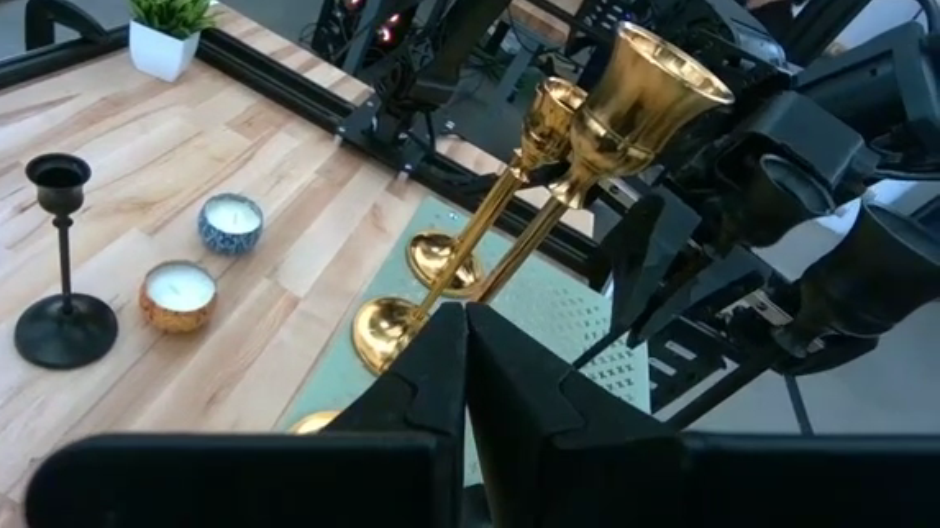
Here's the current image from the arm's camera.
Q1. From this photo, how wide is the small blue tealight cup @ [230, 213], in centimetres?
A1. It's about 6.3 cm across.

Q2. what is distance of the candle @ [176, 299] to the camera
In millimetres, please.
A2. The depth is 464 mm.

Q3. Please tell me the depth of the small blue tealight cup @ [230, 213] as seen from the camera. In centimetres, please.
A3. 55.8 cm, roughly.

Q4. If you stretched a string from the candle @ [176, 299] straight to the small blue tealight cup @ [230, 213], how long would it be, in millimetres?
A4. I'd say 123 mm.

